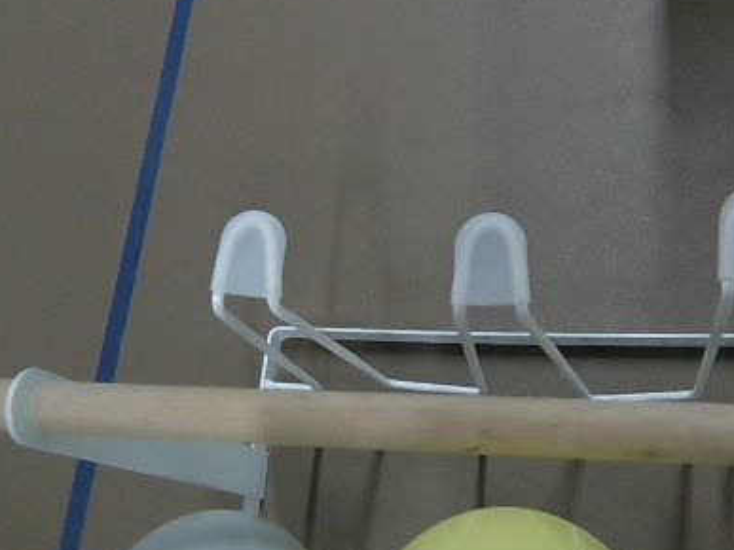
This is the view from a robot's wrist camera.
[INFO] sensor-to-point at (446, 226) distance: 40.6 cm
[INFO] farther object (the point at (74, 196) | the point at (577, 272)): the point at (74, 196)
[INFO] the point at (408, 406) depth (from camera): 20.1 cm
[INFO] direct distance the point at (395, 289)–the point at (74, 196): 18.0 cm
